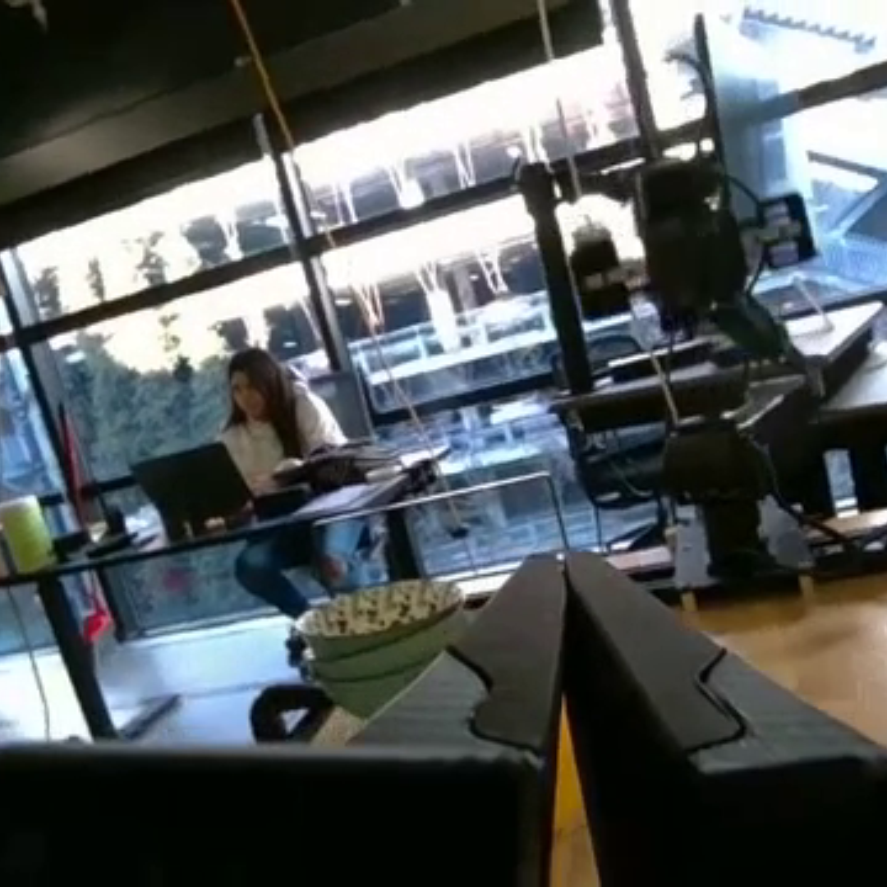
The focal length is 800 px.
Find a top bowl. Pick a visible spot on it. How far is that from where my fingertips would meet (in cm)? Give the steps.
Where the fingertips would meet: at (564, 590), depth ≈ 11.0 cm
Top bowl: at (353, 624), depth ≈ 58.0 cm
Forward = object depth - fingertip depth = 58.0 - 11.0 = 47.0 cm
Right of the fingertips ≈ -11.0 cm
Down from the fingertips ≈ 10.7 cm
Straight-line distance = √(forward² + right² + down²) = √(47.0² + (-11.0)² + 10.7²) = 49.4 cm
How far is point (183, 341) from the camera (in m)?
3.63
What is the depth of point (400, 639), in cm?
53.3
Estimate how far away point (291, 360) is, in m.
3.55
